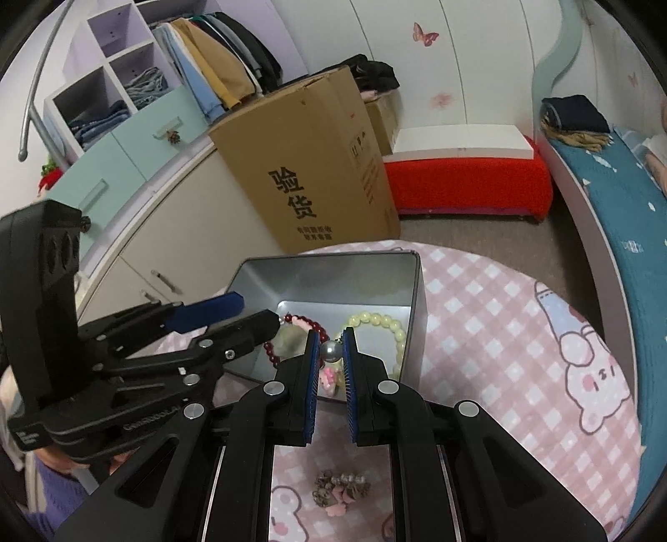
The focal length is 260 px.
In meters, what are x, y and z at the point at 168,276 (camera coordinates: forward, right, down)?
(0.701, -0.506, -0.003)

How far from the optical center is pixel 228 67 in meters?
0.72

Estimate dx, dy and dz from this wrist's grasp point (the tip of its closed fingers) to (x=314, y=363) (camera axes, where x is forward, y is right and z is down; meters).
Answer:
(-0.037, -0.006, -0.004)

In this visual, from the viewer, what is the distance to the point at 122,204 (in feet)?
2.00

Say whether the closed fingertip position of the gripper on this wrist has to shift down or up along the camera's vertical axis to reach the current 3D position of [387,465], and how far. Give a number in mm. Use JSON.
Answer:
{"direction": "down", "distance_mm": 89}

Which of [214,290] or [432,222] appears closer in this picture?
[214,290]

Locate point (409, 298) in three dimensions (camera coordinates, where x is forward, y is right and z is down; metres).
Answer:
(0.192, 0.062, 0.016)

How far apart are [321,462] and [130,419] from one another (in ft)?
0.45

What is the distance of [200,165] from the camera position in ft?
2.50

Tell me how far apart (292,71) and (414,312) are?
142.4cm

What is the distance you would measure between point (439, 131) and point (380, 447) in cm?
132.3

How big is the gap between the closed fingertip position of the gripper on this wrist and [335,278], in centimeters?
7.6

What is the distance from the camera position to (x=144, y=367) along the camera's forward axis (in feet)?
0.29

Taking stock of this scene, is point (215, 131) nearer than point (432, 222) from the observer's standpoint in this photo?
Yes

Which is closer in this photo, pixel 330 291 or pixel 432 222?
pixel 330 291

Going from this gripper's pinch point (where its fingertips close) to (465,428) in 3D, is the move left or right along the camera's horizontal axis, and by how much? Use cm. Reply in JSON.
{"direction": "right", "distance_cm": 3.5}

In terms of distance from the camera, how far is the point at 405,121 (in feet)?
3.78

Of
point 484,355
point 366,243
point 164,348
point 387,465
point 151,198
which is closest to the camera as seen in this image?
point 387,465

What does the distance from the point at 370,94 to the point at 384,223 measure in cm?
55.4

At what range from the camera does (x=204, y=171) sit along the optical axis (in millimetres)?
778

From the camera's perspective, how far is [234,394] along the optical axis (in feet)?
0.69

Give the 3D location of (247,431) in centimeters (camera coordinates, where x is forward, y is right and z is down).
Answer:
(5.5, -2.1, 4.0)

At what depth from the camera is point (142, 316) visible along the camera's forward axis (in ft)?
0.45

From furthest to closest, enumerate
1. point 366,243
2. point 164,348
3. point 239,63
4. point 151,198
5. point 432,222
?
1. point 432,222
2. point 239,63
3. point 151,198
4. point 164,348
5. point 366,243

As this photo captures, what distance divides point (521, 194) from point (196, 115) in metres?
1.42

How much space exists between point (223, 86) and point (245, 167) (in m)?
0.38

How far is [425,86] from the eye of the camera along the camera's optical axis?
3.121 feet
